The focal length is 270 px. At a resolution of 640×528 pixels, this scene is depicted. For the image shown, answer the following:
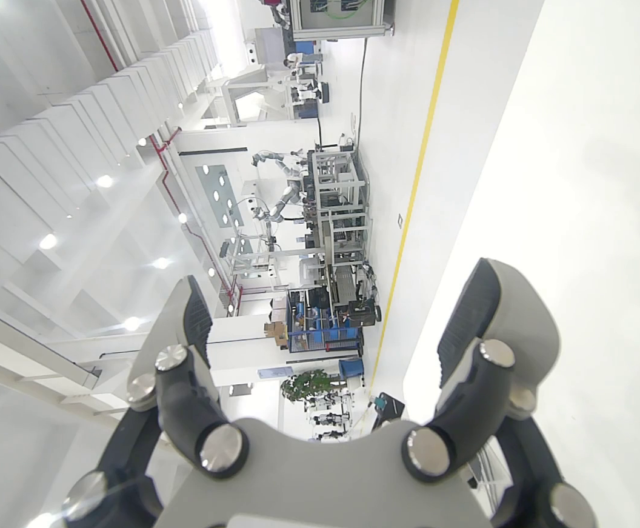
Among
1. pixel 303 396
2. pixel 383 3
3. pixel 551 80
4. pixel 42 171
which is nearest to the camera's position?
pixel 551 80

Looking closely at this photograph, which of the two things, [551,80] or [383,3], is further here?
[383,3]

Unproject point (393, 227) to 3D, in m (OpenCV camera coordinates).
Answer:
(0.852, -0.424, 3.102)

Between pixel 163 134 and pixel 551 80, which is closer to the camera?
pixel 551 80

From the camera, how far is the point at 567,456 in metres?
0.26

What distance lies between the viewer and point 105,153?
3.40 meters

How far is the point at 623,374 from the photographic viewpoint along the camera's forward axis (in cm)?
19.9

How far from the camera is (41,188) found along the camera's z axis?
2.95m

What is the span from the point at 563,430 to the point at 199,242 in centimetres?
674.7

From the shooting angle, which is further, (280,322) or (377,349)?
(280,322)

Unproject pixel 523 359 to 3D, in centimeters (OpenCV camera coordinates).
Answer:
(5.6, 2.6, 7.3)

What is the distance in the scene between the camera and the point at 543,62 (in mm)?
236

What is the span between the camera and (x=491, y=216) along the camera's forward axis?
1.088ft

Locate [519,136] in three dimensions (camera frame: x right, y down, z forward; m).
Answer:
(0.209, -0.134, 0.274)

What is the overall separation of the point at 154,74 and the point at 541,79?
532.5cm

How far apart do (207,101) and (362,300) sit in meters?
5.10

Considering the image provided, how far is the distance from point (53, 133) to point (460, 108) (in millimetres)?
3839

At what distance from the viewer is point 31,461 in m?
3.93

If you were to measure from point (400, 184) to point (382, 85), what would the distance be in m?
1.19

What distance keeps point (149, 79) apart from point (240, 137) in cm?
167.9

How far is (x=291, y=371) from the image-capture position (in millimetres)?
5835

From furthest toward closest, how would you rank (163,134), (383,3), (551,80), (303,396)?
(303,396) > (163,134) > (383,3) > (551,80)

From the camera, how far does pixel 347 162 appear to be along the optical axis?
4.20m
